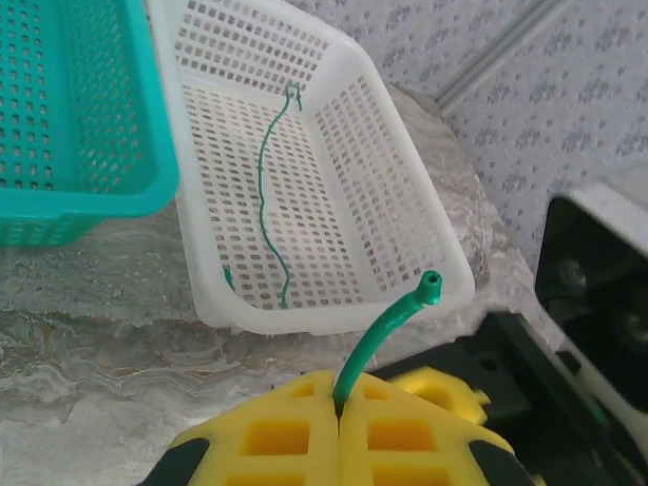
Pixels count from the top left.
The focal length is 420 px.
depth of the spot at pixel (533, 245) (inches)	30.9
depth of the spot at pixel (138, 323) (inches)	11.5
depth of the spot at pixel (599, 41) (inches)	27.3
depth of the spot at pixel (289, 351) (inches)	13.9
depth of the spot at pixel (449, 64) (inches)	32.6
depth of the spot at pixel (513, 54) (inches)	31.6
est. distance the spot at pixel (525, 199) to the spot at pixel (513, 54) (inches)	11.4
the spot at pixel (525, 199) depth (inches)	31.3
